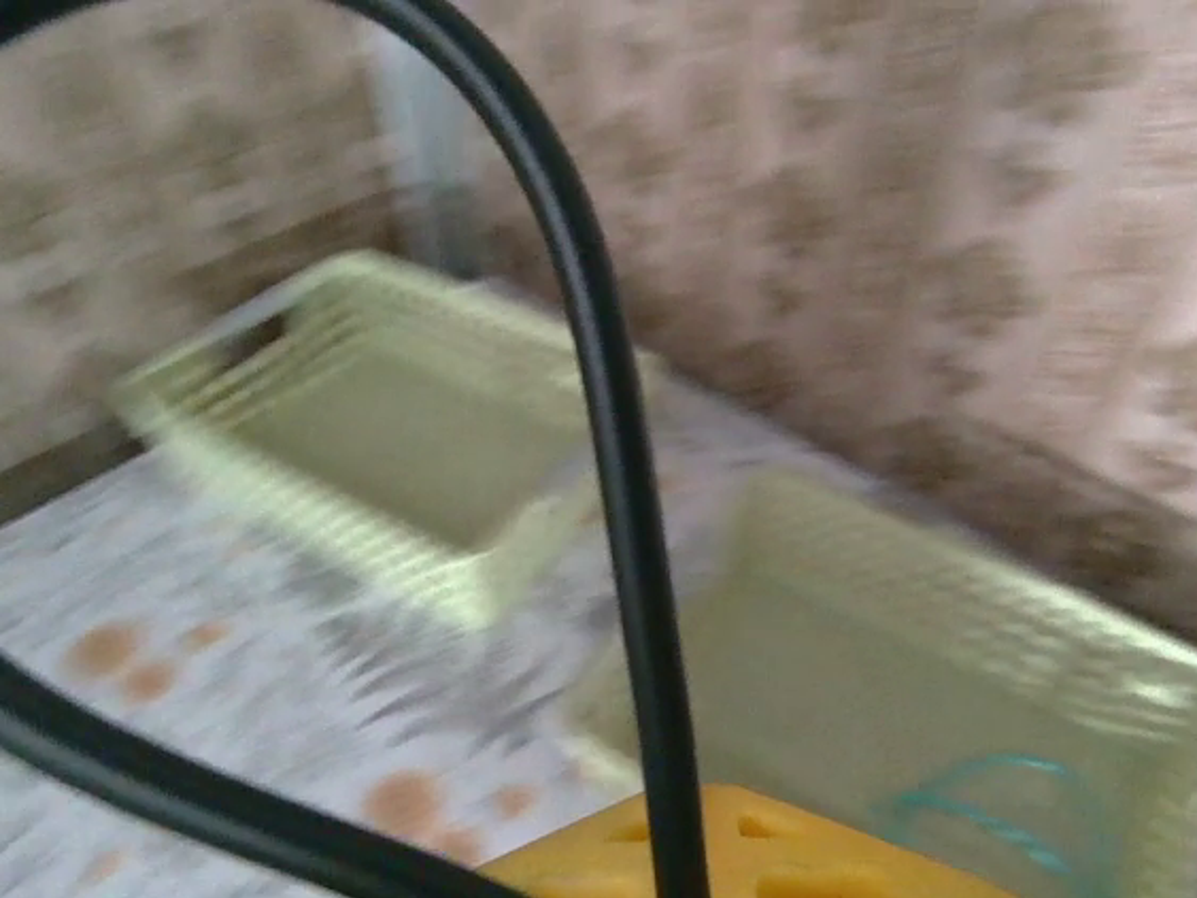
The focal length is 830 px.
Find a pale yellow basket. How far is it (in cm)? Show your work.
Location: (385, 409)
Edge pixels: (220, 323), (588, 514)
Apparent size = √((588 − 220)² + (514 − 323)²) = 415 px
True size ≈ 29.6 cm
Distance = focal length × true size / apparent size = 830 × 29.6 / 415 = 59.2 cm
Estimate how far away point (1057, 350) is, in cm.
50.4
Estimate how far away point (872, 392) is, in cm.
60.8
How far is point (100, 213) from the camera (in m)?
0.571
